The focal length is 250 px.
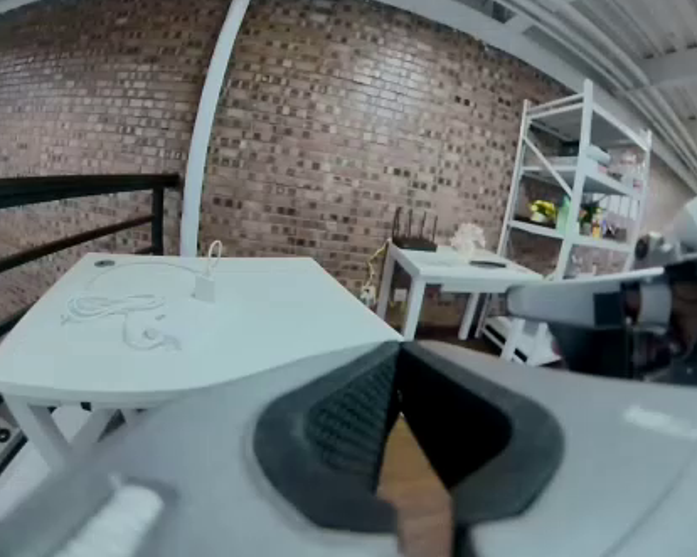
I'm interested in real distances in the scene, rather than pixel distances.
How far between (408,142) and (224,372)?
4.919ft

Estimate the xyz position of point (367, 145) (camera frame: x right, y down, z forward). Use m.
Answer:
(0.103, -0.790, 1.369)

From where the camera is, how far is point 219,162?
1.333 meters

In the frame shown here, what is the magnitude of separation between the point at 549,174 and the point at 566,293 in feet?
6.206

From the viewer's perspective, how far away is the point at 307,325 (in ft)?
1.888

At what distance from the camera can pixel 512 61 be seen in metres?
1.176

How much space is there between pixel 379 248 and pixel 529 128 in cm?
144.8

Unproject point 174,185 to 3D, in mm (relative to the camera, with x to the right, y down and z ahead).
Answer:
(-1059, -497, 1323)

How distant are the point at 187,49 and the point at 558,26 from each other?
8.112ft

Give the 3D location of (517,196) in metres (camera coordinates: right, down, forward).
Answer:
(1.235, -0.561, 1.532)

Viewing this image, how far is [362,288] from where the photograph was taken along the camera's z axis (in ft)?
5.597

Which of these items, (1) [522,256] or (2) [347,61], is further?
(1) [522,256]

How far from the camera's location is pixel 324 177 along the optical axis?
142.1 centimetres

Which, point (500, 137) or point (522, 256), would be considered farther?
point (522, 256)

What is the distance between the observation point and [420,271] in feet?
3.573

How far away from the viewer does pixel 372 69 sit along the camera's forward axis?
118.7 centimetres

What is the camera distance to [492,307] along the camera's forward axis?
1.829 m

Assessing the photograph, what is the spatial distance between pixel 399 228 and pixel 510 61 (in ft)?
5.081

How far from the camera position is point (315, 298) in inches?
27.77

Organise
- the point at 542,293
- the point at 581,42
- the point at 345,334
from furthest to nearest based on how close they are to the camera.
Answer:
1. the point at 581,42
2. the point at 345,334
3. the point at 542,293

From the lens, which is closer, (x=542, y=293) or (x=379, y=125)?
(x=542, y=293)

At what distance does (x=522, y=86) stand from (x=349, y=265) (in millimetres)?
1867

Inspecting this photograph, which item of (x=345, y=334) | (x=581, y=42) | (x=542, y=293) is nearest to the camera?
(x=542, y=293)
